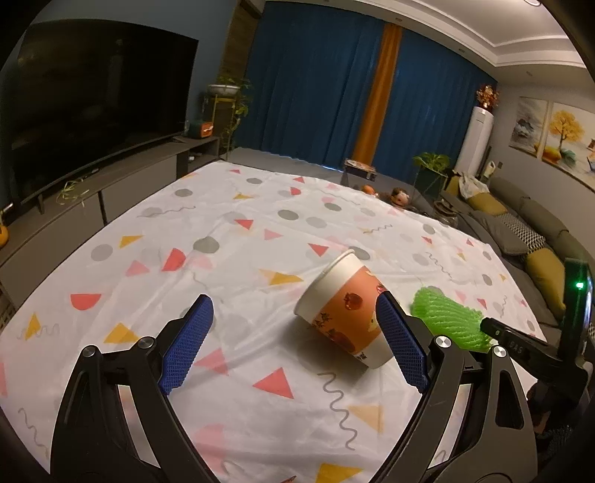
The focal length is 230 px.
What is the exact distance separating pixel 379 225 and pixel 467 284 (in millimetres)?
193

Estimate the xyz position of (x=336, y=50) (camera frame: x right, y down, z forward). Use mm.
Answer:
(552, -2463, 2201)

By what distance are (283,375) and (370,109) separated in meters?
3.141

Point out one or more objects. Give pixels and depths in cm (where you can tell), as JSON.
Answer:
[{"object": "cup", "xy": [345, 312], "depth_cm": 14.6}, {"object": "dark television", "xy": [81, 111]}]

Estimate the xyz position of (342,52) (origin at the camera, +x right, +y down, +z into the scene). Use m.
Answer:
(0.629, -2.422, 2.205)

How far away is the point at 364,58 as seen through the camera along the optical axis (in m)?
2.189

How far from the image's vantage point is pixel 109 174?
88.5cm

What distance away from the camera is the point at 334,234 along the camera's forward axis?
325mm

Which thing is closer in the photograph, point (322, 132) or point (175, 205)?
point (175, 205)

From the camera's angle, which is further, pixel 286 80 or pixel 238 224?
pixel 286 80

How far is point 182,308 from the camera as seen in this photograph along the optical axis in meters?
0.171

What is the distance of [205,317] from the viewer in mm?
102

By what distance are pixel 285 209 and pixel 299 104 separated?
290.4 centimetres

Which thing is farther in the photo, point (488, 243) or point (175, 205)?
point (488, 243)

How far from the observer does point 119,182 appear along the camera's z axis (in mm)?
880

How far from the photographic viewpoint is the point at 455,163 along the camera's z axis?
2.582 metres

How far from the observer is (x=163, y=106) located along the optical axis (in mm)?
1223

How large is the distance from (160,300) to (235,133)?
3.324m
